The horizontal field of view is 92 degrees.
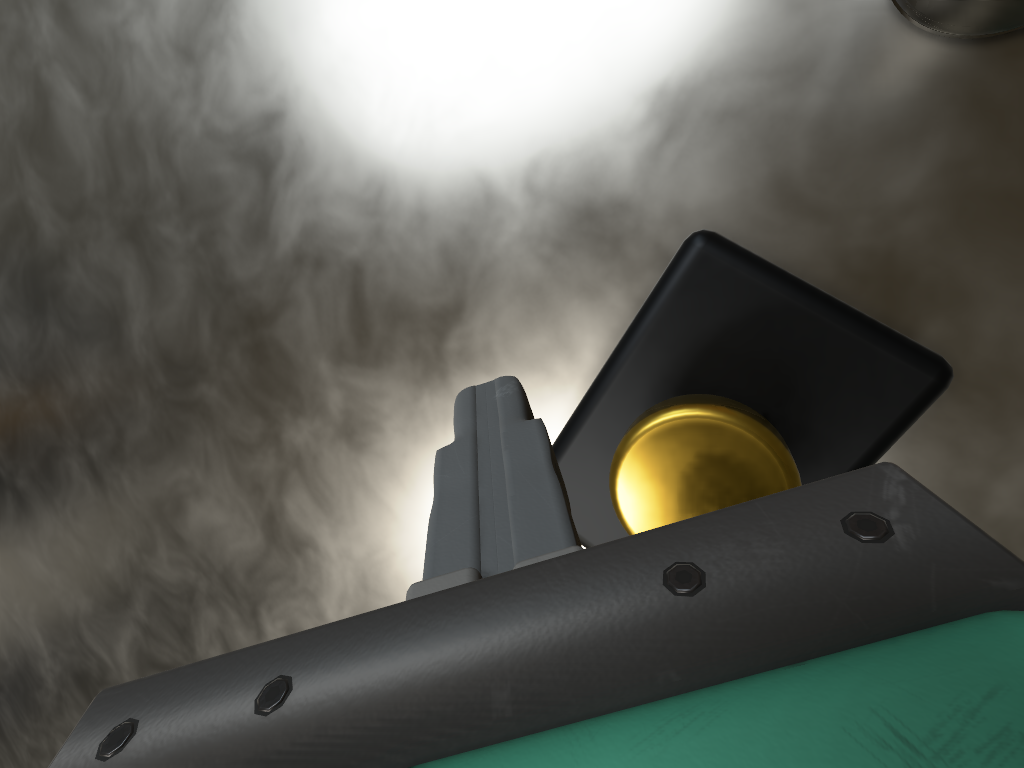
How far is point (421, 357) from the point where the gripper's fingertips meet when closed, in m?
0.147

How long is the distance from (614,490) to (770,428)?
50mm

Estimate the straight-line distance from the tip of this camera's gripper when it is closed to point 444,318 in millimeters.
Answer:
138

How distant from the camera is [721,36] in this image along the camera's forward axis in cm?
20.6

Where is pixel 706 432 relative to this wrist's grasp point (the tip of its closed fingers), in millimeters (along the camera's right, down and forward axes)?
(62, 7, -6)

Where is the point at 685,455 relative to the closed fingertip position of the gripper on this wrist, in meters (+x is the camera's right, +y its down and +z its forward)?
(0.057, 0.014, -0.003)

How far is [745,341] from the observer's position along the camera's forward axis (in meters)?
0.179

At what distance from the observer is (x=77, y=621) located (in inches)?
19.66

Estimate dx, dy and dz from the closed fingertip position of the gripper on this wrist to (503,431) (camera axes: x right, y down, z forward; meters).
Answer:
(0.003, 0.004, -0.034)

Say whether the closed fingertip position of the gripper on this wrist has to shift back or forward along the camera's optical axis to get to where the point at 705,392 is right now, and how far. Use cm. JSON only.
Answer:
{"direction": "forward", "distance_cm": 3.5}

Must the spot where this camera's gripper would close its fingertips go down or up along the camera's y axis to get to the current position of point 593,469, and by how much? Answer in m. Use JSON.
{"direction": "down", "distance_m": 0.028}

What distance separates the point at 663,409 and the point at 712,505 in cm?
3.2

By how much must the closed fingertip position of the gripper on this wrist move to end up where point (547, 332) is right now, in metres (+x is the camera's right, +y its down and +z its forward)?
(0.024, -0.034, 0.105)

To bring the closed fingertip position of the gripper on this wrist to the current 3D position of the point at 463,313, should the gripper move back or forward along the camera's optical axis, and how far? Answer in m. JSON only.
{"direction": "forward", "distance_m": 0.121}

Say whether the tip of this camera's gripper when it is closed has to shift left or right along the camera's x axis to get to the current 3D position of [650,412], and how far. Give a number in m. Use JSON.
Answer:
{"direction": "right", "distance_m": 0.049}

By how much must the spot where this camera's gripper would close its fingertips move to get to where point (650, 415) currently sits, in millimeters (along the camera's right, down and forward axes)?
(48, 2, 2)

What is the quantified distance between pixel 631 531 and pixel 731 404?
5.1cm

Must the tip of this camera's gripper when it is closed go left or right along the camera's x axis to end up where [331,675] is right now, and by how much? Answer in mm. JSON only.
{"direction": "left", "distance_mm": 16}

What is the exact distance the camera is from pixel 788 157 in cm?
20.5

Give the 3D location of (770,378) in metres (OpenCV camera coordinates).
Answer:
(0.093, -0.002, 0.178)
